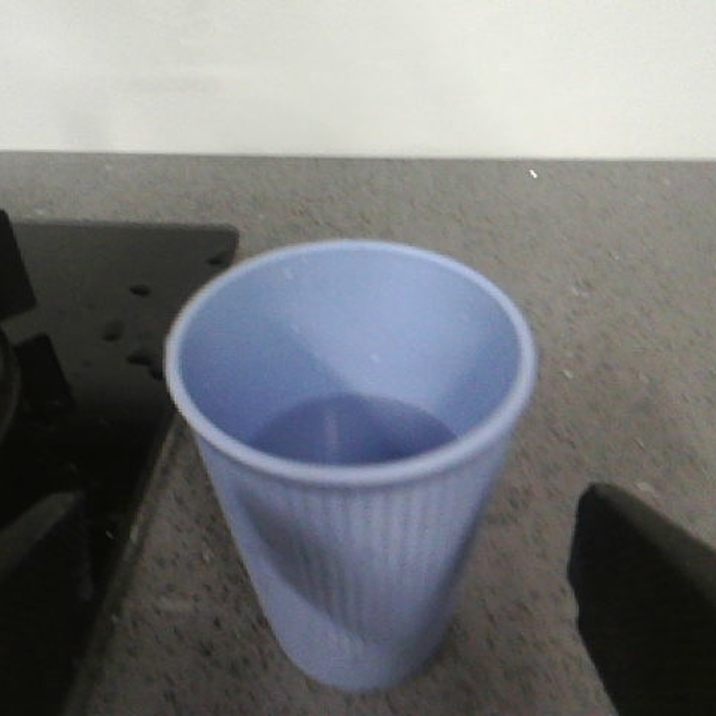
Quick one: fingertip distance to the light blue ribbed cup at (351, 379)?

105 mm

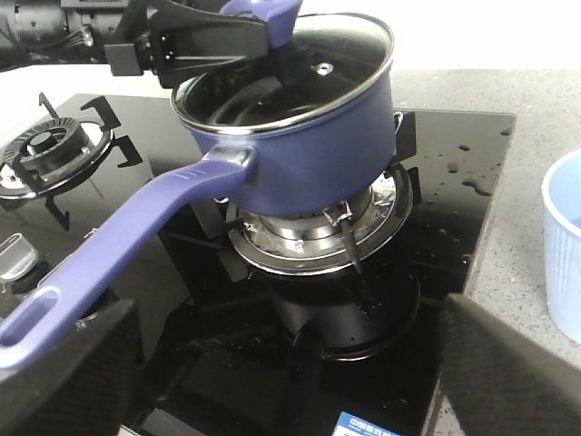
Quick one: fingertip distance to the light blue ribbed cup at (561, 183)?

213 mm

